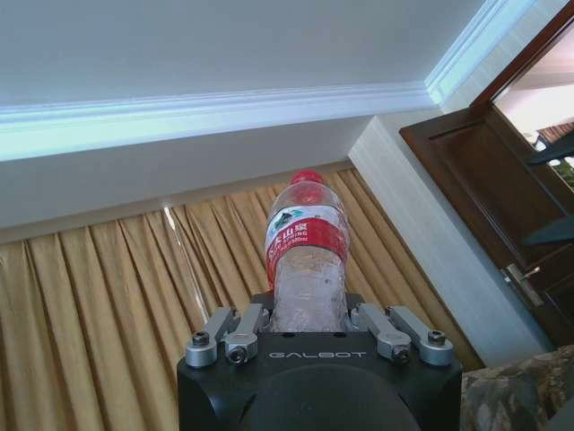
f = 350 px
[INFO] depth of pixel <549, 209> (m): 2.08
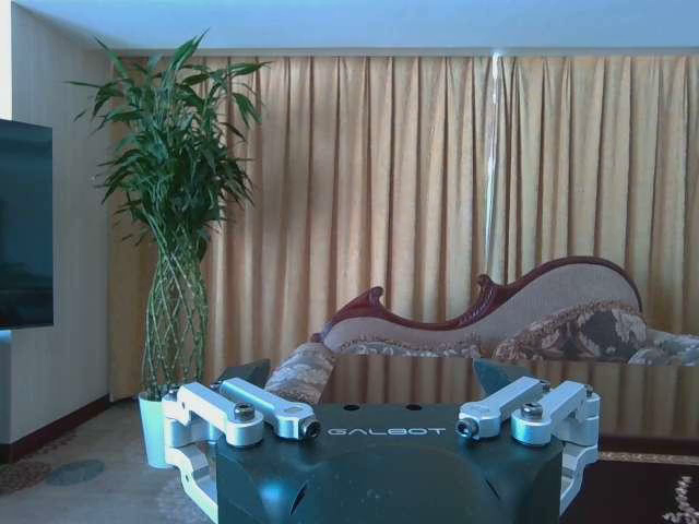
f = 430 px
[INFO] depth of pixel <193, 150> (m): 2.06
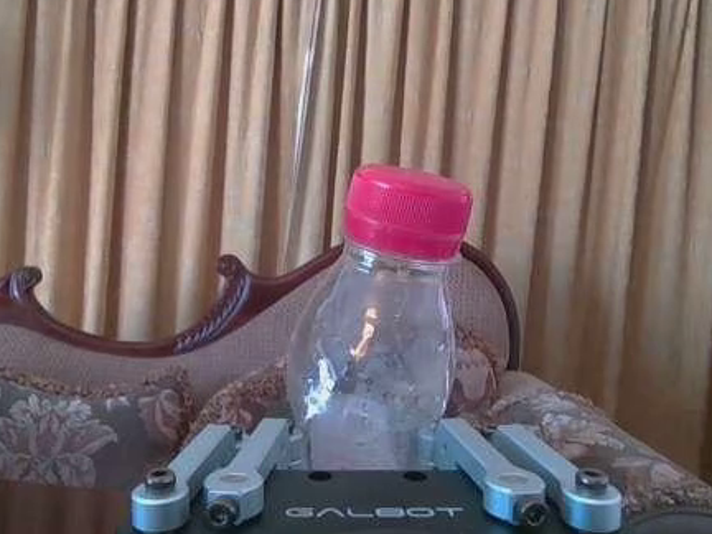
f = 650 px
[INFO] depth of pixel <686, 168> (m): 2.39
